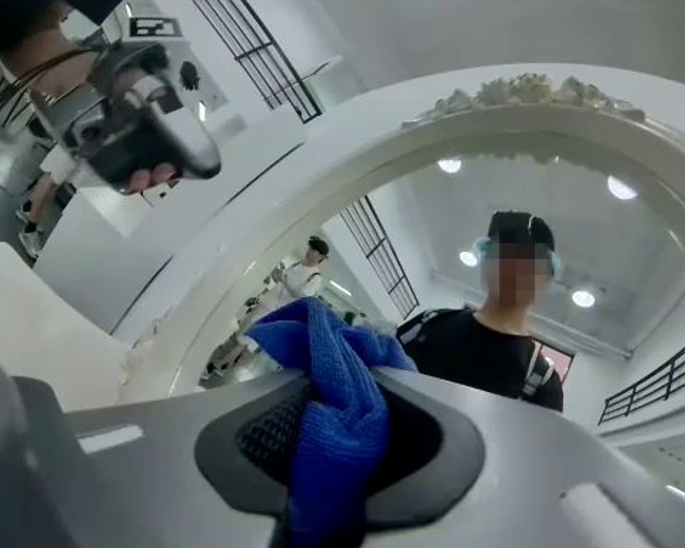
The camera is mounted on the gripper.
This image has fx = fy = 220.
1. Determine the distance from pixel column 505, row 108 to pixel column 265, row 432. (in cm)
approx. 36.9 centimeters
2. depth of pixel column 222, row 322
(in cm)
approx. 28.6 centimeters
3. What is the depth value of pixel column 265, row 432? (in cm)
approx. 6.5 centimeters
